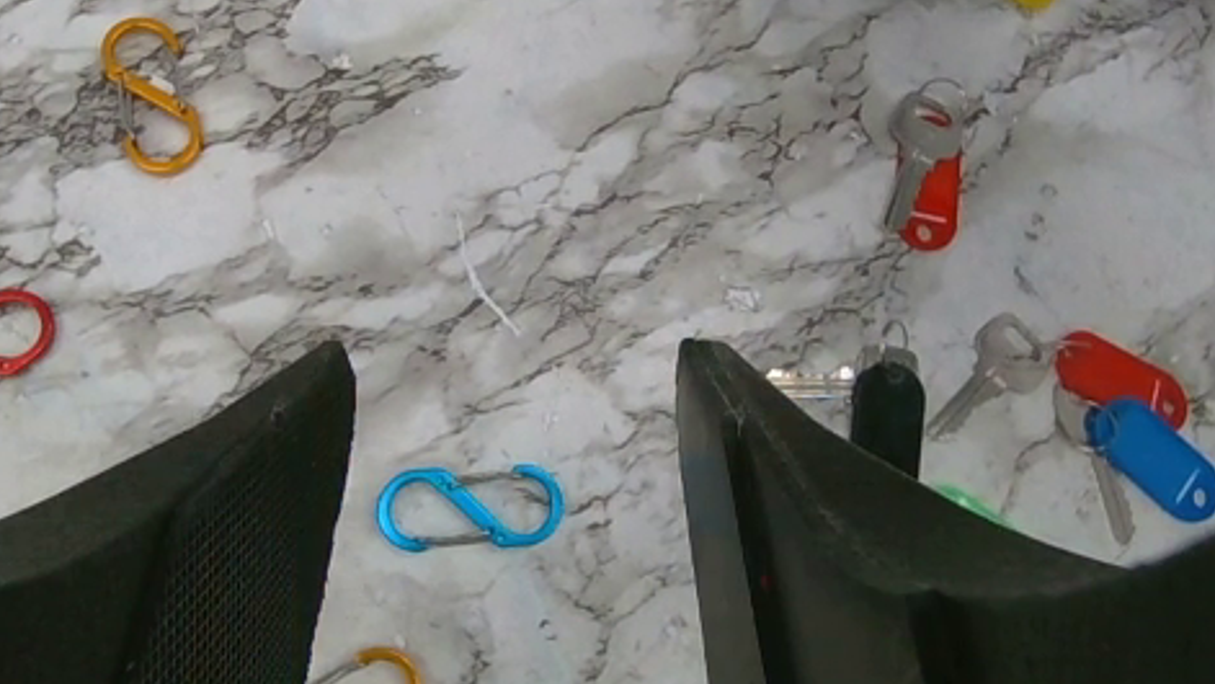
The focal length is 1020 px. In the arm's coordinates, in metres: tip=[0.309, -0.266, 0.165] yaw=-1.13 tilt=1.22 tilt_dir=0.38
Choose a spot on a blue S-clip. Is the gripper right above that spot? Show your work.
Blue S-clip: at (470, 507)
Where the gripper would land: (454, 476)
Offset right in the picture ~ 0.004 m
Offset up in the picture ~ -0.008 m
Picture right, in the arm's axes = (cos(yaw), sin(yaw)) = (cos(-1.13), sin(-1.13)) = (0.427, -0.904)
Picture up, in the arm's axes = (-sin(yaw), cos(yaw)) = (0.904, 0.427)
Move = offset right * picture right + offset up * picture up = 0.004 * (0.427, -0.904) + (-0.008) * (0.904, 0.427) = (-0.006, -0.007) m
Target = tip + move = (0.309, -0.266) + (-0.006, -0.007) = (0.303, -0.273) m
Distance to move = sqrt((-0.006)**2 + (-0.007)**2) = 0.009 m
Lined up (within 0.02 m)? 0.009 < 0.02, so yes
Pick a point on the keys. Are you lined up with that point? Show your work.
Keys: at (1118, 375)
Where the gripper would land: (454, 476)
Offset right in the picture ~ 0.215 m
Offset up in the picture ~ 0.034 m
Picture right, in the arm's axes = (cos(yaw), sin(yaw)) = (cos(-1.13), sin(-1.13)) = (0.427, -0.904)
Picture up, in the arm's axes = (-sin(yaw), cos(yaw)) = (0.904, 0.427)
Move = offset right * picture right + offset up * picture up = 0.215 * (0.427, -0.904) + 0.034 * (0.904, 0.427) = (0.123, -0.180) m
Target = tip + move = (0.309, -0.266) + (0.123, -0.180) = (0.432, -0.446) m
Distance to move = sqrt(0.123**2 + (-0.180)**2) = 0.218 m
Lined up (within 0.02 m)? 0.218 >= 0.02, so no
